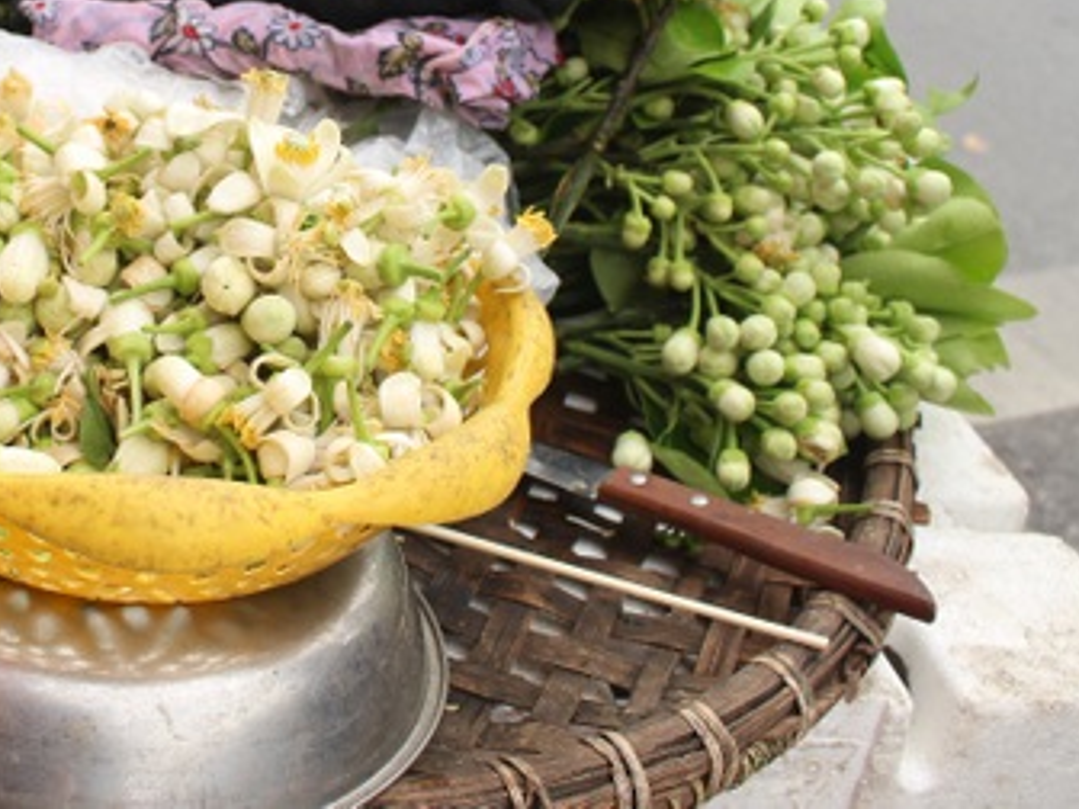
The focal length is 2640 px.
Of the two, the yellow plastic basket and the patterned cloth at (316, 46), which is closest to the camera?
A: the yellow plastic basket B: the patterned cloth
A

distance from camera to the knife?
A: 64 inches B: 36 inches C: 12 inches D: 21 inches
B

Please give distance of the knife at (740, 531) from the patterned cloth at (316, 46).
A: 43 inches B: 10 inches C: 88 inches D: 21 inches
B

